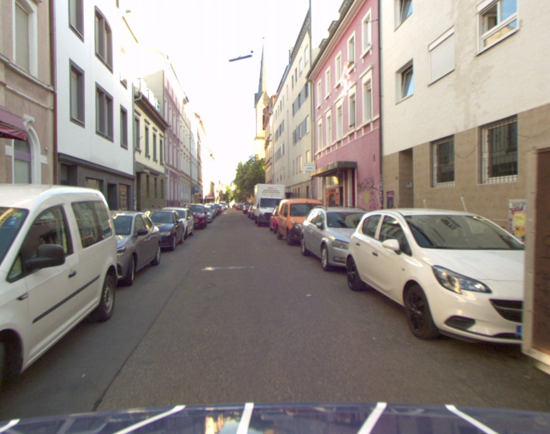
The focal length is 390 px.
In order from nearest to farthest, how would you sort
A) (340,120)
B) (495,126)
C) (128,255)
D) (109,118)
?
(128,255)
(495,126)
(109,118)
(340,120)

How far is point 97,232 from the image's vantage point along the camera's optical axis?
205 inches

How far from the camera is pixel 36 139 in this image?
11.1m

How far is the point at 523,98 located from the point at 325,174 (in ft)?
47.1

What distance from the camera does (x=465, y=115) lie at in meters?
10.6

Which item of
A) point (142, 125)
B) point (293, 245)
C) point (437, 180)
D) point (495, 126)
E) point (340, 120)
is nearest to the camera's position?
point (495, 126)

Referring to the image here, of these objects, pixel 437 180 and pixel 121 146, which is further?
pixel 121 146

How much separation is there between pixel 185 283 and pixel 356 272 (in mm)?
3760

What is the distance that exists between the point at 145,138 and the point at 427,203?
19.0 m

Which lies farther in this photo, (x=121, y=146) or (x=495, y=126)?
(x=121, y=146)

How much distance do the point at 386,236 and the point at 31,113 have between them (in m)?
10.4

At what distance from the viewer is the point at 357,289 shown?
680 centimetres

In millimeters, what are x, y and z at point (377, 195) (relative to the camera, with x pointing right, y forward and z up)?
(4207, 16696, 894)

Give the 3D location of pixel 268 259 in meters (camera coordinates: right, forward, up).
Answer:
(-0.26, 11.69, -1.27)

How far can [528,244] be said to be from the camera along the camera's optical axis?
116 inches

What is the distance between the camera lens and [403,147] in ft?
47.2

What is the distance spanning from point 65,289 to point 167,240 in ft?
30.0

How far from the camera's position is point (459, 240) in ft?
20.6

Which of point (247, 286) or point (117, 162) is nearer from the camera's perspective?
point (247, 286)

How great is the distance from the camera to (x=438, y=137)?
12.0 meters

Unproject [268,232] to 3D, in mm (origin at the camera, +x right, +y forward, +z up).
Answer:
(-466, 22370, -889)

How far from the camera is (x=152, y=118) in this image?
90.0 ft

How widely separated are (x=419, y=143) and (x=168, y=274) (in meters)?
9.08
